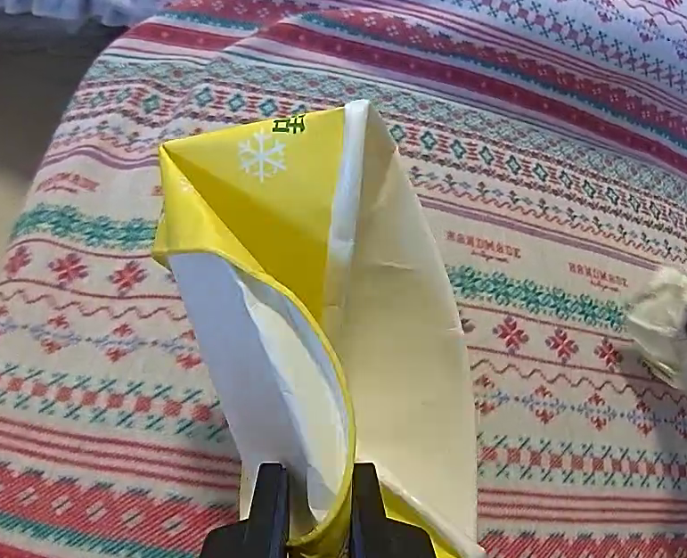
[request] What's the z-distance of pixel (326, 148) from the camera, in meters? A rough figure will do.
[reply] 0.13
[request] How far away does pixel (251, 279) sit from the point where this was shot, in meters? A rough figure will do.
[reply] 0.11
[request] From this vantage point, how far off is pixel (666, 67), in meters? A rough figure will do.
[reply] 0.30
[request] Along the viewing direction, how far away is pixel (526, 438), in meters? A rough figure will do.
[reply] 0.21
[request] Pixel (61, 426) further away than pixel (110, 122)? Return a boolean.
[reply] false
